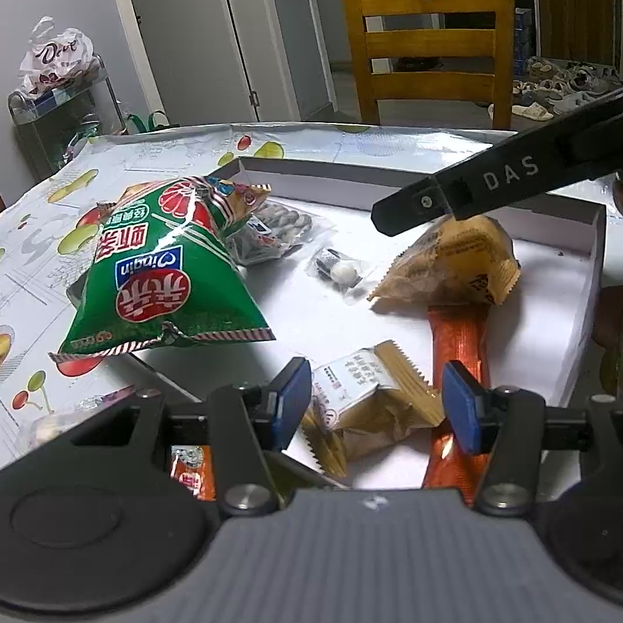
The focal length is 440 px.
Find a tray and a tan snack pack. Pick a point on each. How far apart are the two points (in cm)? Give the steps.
Tray: pixel (540, 331), depth ≈ 21.4 cm
Tan snack pack: pixel (462, 262), depth ≈ 20.7 cm
Difference across the image ≈ 5.7 cm
Depth difference = 21.4 - 20.7 = 0.7 cm
Distance = √(difference across the image² + depth difference²) = √(5.7² + 0.7²) = 5.7 cm
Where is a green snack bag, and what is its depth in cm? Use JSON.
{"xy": [165, 283], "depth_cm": 18.2}
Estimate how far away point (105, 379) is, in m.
0.234
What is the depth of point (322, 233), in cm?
31.0
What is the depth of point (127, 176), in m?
0.487
